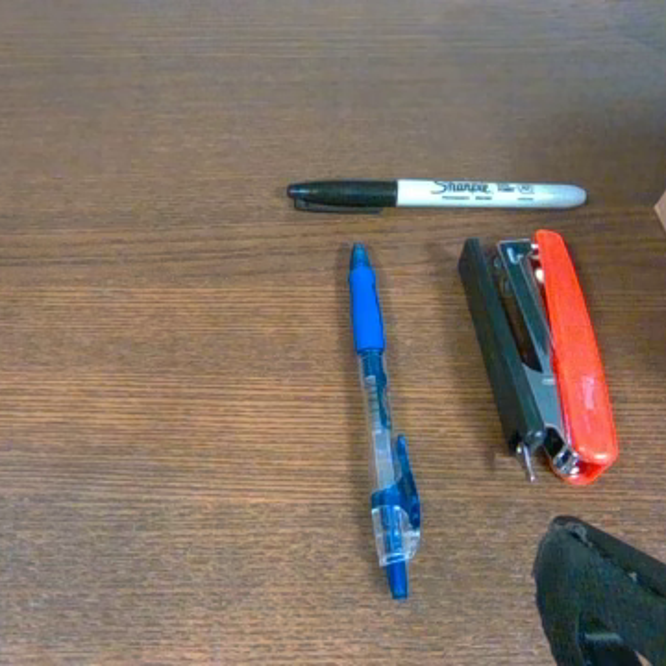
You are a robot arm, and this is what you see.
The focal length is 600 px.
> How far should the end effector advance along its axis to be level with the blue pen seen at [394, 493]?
About 9 cm, forward only.
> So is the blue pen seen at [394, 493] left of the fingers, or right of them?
I'd say right.
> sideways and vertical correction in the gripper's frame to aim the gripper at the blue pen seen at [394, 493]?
The gripper should go 5 cm right and 6 cm down.
